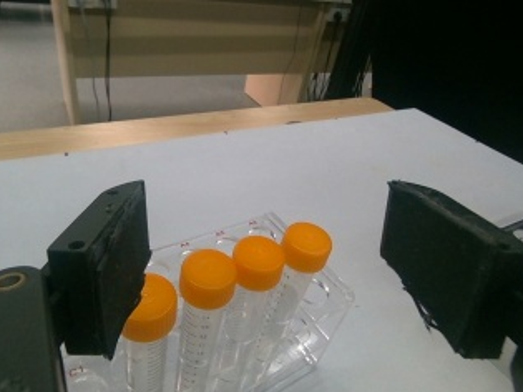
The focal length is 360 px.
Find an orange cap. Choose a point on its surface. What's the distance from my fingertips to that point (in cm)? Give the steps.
Where the fingertips would meet: pixel (261, 205), depth ~ 11.2 cm
Orange cap: pixel (150, 324), depth ~ 11.5 cm
Forward = object depth - fingertip depth = 11.5 - 11.2 = 0.3 cm
Right of the fingertips ~ -3.5 cm
Down from the fingertips ~ 3.8 cm
Straight-line distance = sqrt(forward**2 + right**2 + down**2) = sqrt(0.3**2 + (-3.5)**2 + 3.8**2) = 5.2 cm
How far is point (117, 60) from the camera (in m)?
1.46
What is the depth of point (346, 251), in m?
0.33
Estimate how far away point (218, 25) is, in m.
1.54
